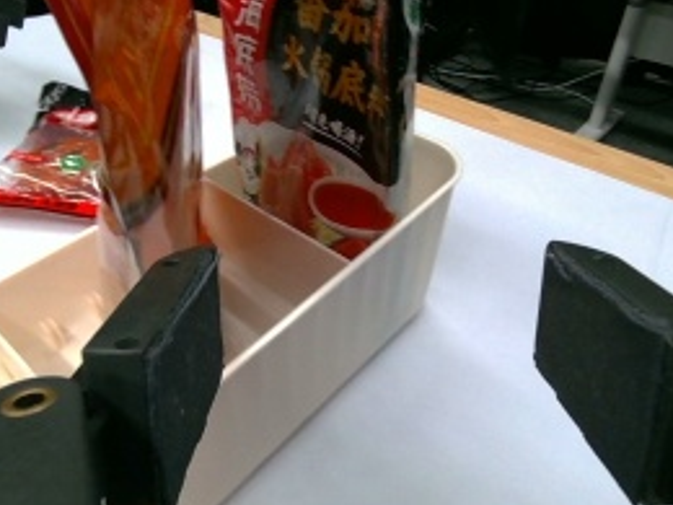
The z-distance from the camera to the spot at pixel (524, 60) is 201.8 centimetres.
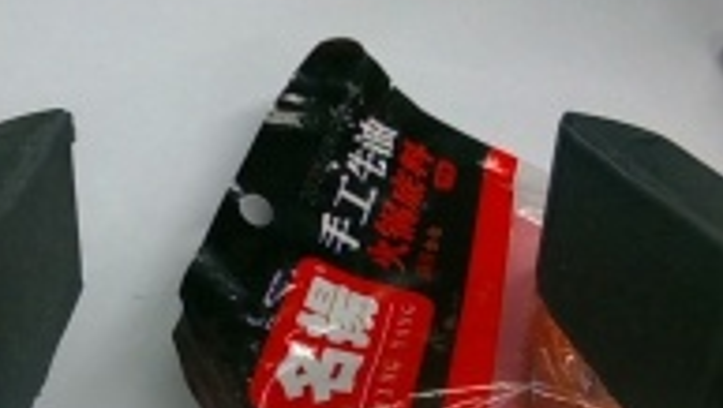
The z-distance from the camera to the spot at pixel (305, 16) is 26.3 centimetres.
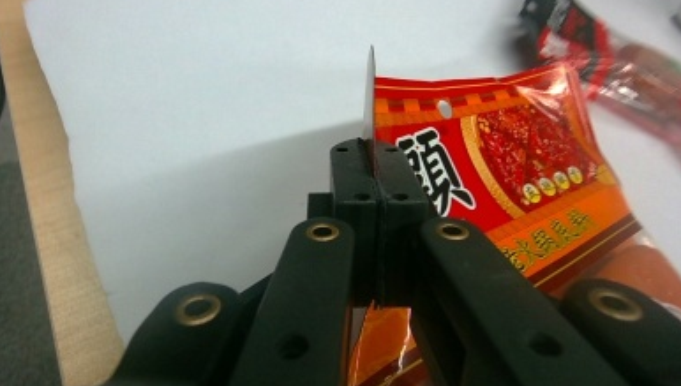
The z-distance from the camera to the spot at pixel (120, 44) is 17.0 centimetres.
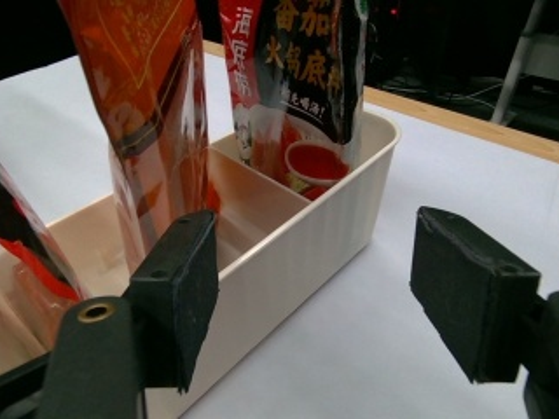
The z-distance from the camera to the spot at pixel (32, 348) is 18.9 centimetres.
